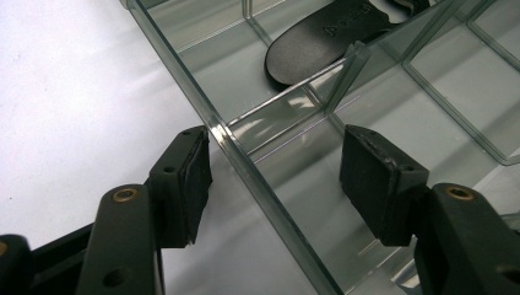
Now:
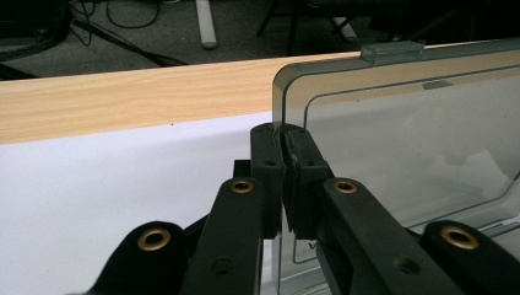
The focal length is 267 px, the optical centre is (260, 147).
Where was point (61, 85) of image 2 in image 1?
out of view
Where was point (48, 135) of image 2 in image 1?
out of view
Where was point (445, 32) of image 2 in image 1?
out of view
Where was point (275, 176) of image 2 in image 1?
on the gripper
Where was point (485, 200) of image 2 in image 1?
out of view
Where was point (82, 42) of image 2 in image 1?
out of view
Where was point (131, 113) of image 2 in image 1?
out of view
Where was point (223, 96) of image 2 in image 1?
out of view
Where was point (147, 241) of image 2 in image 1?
on the gripper
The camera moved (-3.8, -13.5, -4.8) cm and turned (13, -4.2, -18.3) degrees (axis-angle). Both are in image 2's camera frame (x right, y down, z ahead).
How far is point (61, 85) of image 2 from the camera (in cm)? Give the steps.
Same point in image 1: out of view, so can't triangulate
Depth by eye ≈ 28.4 cm
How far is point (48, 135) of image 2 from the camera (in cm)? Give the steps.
Same point in image 1: out of view, so can't triangulate
Depth by eye ≈ 25.2 cm
